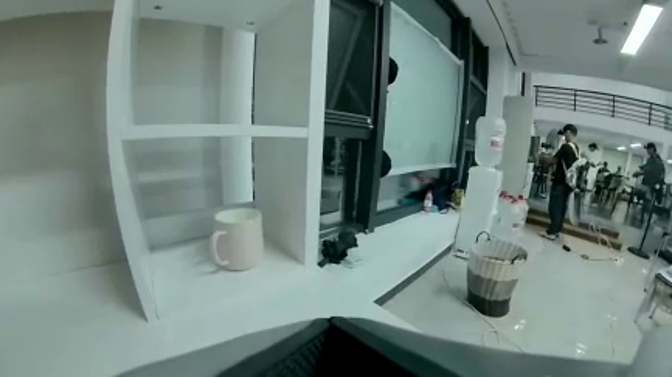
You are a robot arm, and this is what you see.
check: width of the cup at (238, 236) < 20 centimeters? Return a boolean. True
